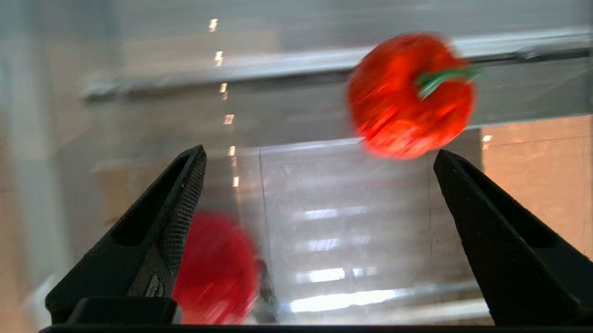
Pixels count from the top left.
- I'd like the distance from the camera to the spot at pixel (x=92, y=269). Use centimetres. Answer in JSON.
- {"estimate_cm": 6.7}
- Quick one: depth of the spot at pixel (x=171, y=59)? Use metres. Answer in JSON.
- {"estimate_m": 0.220}
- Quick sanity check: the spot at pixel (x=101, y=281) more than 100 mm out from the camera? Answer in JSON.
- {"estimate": false}
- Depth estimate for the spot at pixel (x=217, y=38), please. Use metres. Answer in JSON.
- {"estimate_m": 0.220}
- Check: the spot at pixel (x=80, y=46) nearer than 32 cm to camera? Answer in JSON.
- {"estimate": true}
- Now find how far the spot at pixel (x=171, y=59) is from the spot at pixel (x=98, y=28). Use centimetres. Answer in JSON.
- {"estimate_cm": 5.7}
